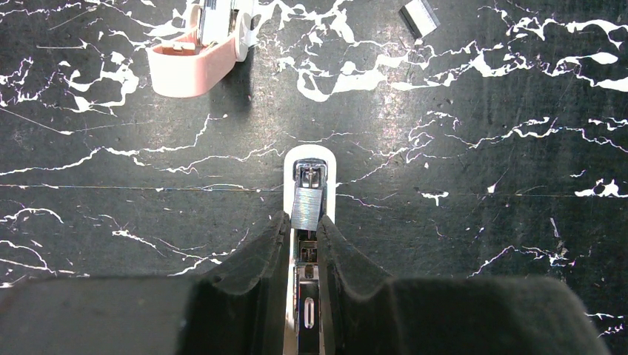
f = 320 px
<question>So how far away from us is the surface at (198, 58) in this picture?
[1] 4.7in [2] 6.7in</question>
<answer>1</answer>
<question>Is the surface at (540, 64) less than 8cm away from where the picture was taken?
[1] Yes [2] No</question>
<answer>2</answer>
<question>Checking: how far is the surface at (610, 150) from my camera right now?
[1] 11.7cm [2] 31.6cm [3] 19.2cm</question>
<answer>3</answer>
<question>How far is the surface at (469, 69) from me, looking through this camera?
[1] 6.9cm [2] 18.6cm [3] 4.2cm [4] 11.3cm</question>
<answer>2</answer>
